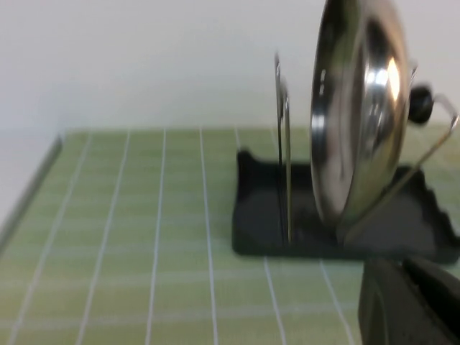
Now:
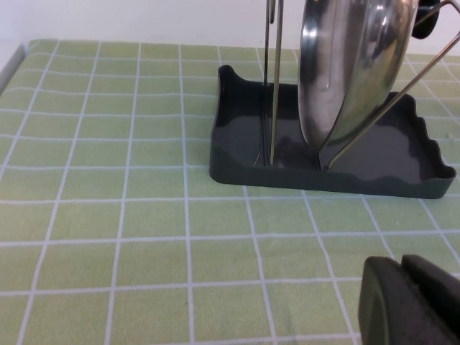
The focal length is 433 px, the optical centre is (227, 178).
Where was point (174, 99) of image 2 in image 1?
[197, 180]
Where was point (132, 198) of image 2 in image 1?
[161, 277]
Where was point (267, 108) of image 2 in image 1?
[283, 185]
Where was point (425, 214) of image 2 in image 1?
hidden
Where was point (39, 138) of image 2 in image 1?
[76, 223]
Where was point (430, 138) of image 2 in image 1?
[440, 210]
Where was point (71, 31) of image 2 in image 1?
[103, 123]
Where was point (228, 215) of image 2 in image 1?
[251, 290]
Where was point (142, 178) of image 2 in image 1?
[170, 257]
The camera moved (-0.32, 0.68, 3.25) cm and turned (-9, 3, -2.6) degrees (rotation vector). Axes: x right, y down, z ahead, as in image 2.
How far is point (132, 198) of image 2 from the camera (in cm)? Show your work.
Match in image 1: (161, 277)
Lens distortion: small
With the camera's turn undone = (161, 277) rotated by (9, -3, 2.6) degrees = (136, 204)
Parallax in y = 204 - 198 = 6 px, too small to triangulate
Depth: about 35.2 cm
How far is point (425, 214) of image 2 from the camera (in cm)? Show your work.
Match in image 1: hidden, so can't triangulate
Depth: about 35.8 cm
